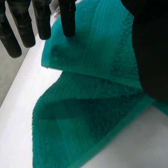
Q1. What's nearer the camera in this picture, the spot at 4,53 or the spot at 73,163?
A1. The spot at 73,163.

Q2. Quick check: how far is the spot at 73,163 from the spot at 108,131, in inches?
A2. 2 inches.

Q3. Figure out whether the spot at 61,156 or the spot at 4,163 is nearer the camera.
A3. The spot at 61,156.

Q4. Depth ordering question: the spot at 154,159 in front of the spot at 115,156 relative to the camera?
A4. Yes.

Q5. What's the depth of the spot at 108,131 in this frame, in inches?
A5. 6 inches.

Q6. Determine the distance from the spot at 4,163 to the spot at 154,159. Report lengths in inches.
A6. 11 inches.

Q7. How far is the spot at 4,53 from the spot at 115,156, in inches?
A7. 27 inches.

